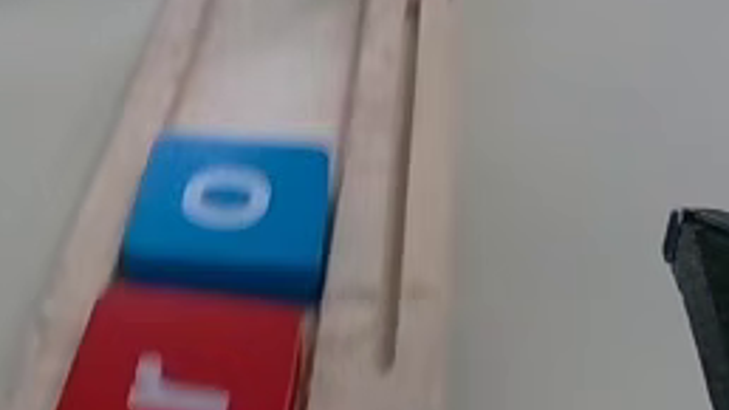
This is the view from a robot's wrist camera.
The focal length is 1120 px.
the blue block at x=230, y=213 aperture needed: 3 cm.
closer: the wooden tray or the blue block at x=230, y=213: The blue block.
